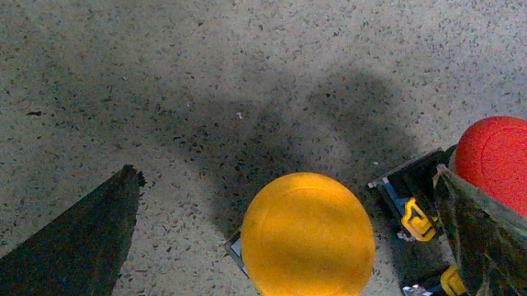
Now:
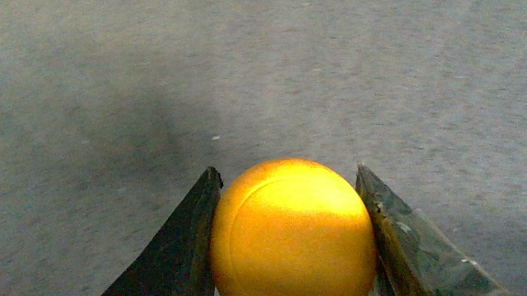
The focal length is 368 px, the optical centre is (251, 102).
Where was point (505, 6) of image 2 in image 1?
out of view
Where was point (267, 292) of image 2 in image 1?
moved
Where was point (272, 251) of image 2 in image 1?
moved
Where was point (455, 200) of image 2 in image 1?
out of view
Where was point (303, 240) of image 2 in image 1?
moved
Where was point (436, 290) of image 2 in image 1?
on the gripper
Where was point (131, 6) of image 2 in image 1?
out of view
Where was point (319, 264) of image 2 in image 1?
moved
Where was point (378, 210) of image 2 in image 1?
on the gripper
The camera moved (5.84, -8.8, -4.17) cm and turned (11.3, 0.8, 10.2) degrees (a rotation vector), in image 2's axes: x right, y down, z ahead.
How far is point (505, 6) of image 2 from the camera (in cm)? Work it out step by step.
Same point in image 1: out of view, so can't triangulate
Depth ≈ 39.8 cm
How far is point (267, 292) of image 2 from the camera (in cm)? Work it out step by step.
Same point in image 1: it moved, so can't triangulate
Depth ≈ 7.4 cm
